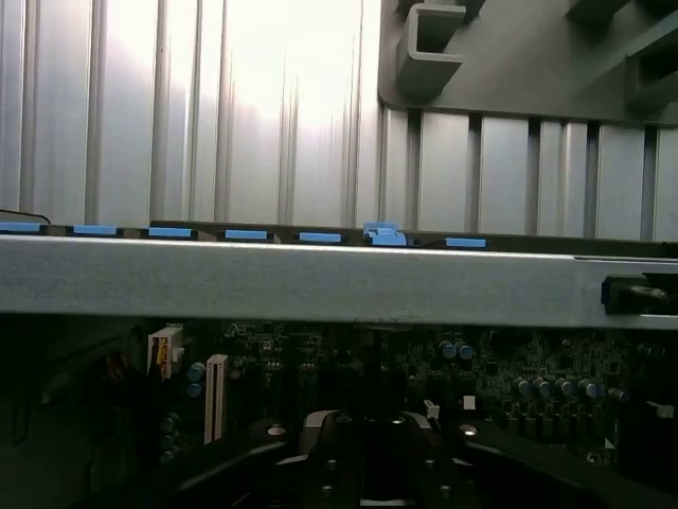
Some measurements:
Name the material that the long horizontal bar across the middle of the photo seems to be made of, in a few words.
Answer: Grey metal
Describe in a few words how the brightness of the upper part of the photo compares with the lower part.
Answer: Bright above, very dark below
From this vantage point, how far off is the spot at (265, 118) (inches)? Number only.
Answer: 10.2
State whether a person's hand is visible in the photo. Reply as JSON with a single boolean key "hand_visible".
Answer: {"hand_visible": false}
